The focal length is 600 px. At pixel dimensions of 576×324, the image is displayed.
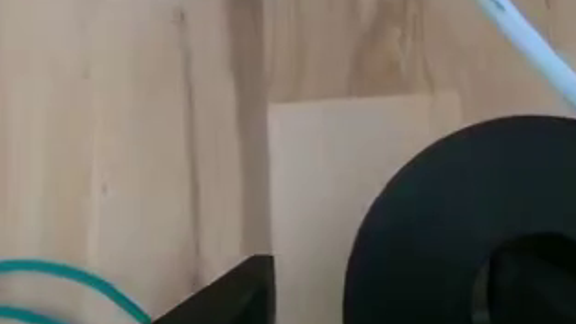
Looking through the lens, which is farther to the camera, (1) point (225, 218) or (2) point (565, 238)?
(1) point (225, 218)

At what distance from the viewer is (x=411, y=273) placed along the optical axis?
0.100m

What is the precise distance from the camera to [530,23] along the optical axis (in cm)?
14.1

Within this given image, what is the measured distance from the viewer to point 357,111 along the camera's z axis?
0.141 meters

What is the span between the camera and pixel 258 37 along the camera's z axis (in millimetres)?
149

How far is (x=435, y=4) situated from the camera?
0.477 ft

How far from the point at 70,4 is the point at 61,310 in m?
0.076

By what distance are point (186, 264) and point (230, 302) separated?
0.057m

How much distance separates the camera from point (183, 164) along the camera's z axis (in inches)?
5.65

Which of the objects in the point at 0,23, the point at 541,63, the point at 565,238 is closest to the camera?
the point at 565,238

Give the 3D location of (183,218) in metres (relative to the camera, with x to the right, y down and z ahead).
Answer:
(-0.024, 0.013, 0.141)

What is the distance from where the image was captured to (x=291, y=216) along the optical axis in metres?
0.138

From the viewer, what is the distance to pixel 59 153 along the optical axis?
0.148 meters

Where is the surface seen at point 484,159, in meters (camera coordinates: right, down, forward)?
(0.035, 0.000, 0.104)

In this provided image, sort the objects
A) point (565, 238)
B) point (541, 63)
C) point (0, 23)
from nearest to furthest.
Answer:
1. point (565, 238)
2. point (541, 63)
3. point (0, 23)

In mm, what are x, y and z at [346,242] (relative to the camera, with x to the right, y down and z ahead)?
(14, 18, 135)

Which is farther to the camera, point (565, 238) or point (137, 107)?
point (137, 107)

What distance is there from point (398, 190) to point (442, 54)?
0.170 ft

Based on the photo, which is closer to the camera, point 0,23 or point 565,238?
point 565,238

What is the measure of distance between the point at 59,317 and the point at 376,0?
10.6 cm

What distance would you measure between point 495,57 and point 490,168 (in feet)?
0.155

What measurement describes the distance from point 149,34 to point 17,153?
0.043m

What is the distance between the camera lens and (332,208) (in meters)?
0.137
